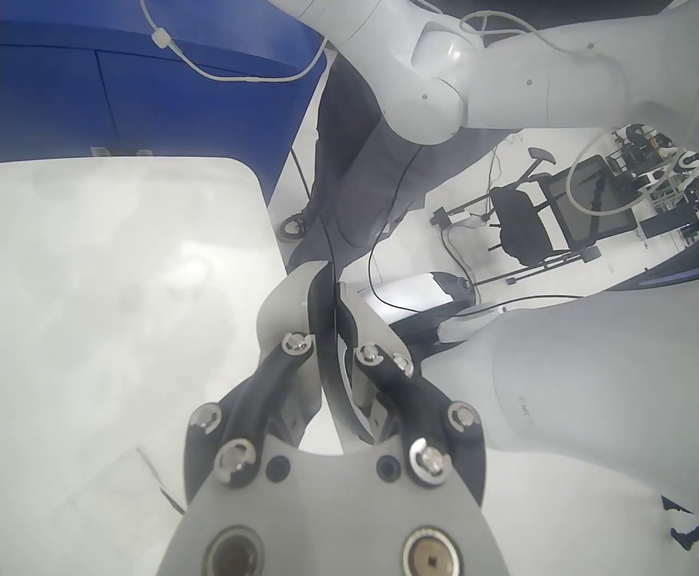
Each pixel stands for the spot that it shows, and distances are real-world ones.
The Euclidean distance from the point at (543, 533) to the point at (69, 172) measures 224.5 centimetres.
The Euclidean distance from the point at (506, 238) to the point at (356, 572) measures 167.2 centimetres.
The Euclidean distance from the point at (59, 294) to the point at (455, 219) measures 185.8 centimetres.
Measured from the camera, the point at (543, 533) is 123.5 centimetres away.
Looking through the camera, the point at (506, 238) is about 140.7 centimetres away.
